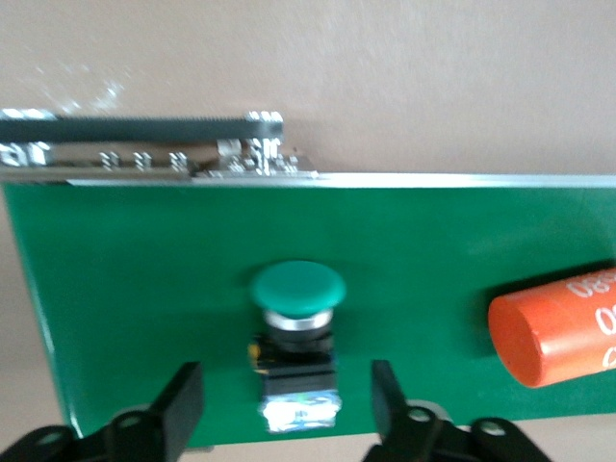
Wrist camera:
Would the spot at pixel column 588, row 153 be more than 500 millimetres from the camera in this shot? No.
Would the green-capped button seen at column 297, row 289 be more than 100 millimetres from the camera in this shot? Yes.
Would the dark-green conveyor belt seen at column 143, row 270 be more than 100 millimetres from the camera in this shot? Yes.
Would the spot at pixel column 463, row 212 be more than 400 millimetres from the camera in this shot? No.
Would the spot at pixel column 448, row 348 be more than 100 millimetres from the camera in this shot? Yes.
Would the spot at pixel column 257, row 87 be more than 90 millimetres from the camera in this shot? Yes.
